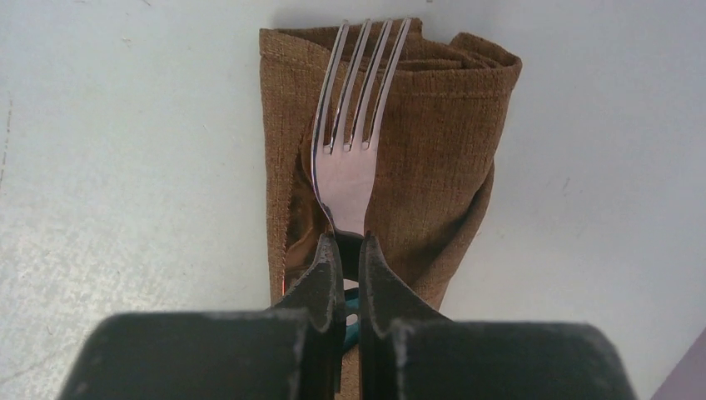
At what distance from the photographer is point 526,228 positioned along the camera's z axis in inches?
8.41

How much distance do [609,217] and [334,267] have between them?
0.674 ft

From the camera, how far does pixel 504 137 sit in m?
0.19

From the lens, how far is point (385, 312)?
7.5 cm

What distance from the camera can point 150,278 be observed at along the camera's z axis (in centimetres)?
17.2

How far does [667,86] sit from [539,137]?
0.09 m

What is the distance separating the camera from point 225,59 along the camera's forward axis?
154 mm

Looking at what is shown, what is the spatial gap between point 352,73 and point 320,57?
0.02m

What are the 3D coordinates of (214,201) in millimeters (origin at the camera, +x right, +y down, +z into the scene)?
(-67, 0, 169)

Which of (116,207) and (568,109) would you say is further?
(568,109)

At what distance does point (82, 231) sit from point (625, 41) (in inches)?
11.51

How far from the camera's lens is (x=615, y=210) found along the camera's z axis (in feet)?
0.74

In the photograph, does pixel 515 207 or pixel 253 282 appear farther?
pixel 515 207

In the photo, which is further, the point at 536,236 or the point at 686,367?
the point at 686,367

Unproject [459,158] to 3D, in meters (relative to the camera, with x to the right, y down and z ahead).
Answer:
(0.044, -0.018, 0.153)

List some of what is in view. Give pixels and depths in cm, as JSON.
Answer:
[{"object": "fork", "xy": [353, 162], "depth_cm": 14.3}, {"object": "napkin", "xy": [437, 154], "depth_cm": 15.3}]

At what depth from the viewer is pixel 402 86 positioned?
5.67 inches

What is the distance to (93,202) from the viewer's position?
158 mm
